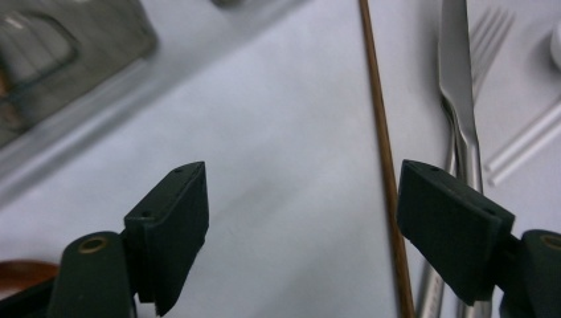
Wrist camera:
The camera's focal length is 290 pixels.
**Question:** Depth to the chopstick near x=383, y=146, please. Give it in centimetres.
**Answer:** About 17.0 cm.

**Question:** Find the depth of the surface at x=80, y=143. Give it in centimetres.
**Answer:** It's 14.9 cm away.

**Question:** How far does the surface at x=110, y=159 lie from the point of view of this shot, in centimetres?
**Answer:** Approximately 15.0 cm.

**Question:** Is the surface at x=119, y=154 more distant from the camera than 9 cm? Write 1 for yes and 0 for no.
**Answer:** 1

